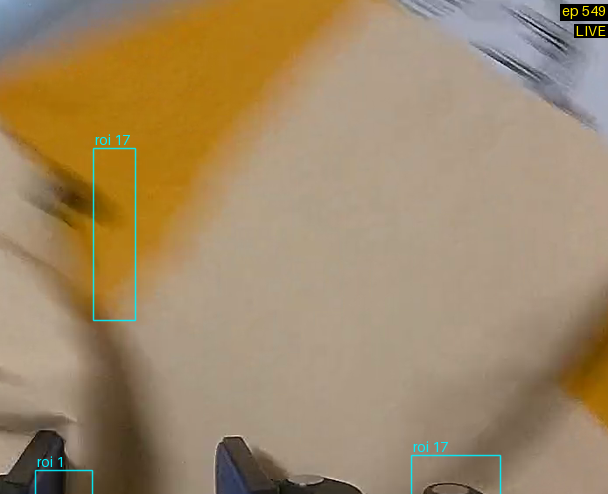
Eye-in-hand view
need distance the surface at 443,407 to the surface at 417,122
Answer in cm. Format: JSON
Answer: {"estimate_cm": 9.7}
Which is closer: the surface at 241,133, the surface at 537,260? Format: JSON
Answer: {"estimate": "surface at 537,260"}
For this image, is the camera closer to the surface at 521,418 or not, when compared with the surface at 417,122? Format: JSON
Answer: {"estimate": true}
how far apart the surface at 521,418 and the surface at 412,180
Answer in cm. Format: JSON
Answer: {"estimate_cm": 8.3}
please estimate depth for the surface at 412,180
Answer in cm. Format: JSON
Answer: {"estimate_cm": 21.5}
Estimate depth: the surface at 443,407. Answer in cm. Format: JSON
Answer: {"estimate_cm": 18.5}
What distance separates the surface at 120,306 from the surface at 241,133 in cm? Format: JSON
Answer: {"estimate_cm": 8.6}
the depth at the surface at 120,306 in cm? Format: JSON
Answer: {"estimate_cm": 23.5}
